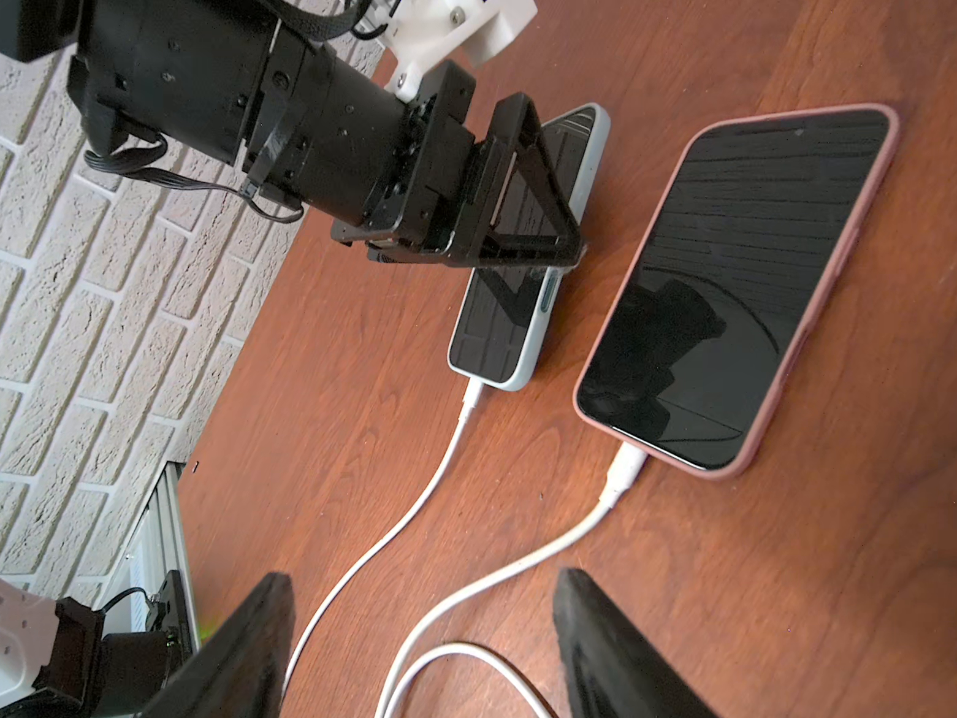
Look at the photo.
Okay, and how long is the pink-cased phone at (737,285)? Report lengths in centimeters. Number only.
15
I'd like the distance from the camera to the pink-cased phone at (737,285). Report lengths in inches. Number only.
7
